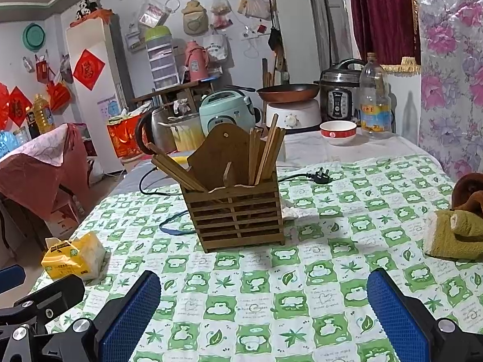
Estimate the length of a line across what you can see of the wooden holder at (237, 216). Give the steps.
Physical size ~ 14.4 cm
Edges: (192, 221), (280, 208)
Apparent size = sqrt((280 - 192)**2 + (221 - 208)**2) = 89 px
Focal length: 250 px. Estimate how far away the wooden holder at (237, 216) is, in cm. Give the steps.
Distance = focal length * physical size / apparent size = 250 * 14.4 / 89 = 40.4 cm
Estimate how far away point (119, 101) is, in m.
2.04
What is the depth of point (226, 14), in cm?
193.7
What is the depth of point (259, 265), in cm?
38.4
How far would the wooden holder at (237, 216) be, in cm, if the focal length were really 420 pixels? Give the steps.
Distance = focal length * physical size / apparent size = 420 * 14.4 / 89 = 68.0 cm
